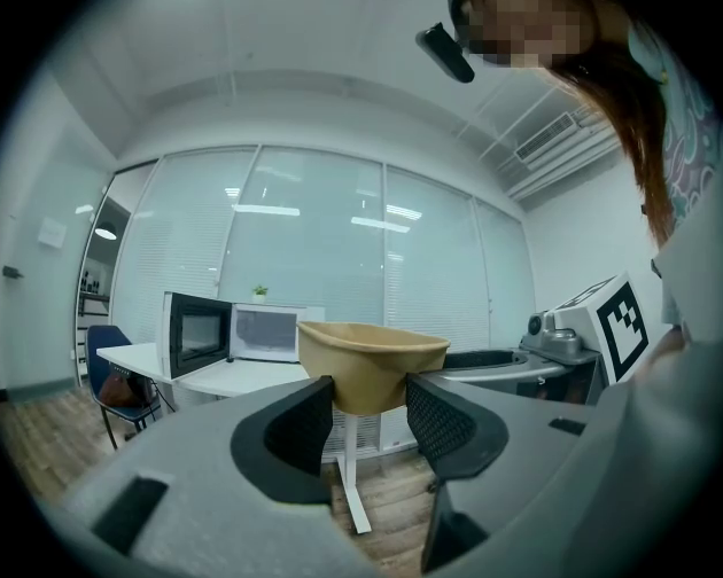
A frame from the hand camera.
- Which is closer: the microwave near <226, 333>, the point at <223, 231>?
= microwave near <226, 333>
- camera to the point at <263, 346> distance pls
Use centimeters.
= 70.9
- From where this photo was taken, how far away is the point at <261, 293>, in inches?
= 29.3
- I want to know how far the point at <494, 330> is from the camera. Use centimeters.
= 137.5
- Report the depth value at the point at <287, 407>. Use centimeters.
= 6.9
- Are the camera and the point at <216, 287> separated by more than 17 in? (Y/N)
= Y
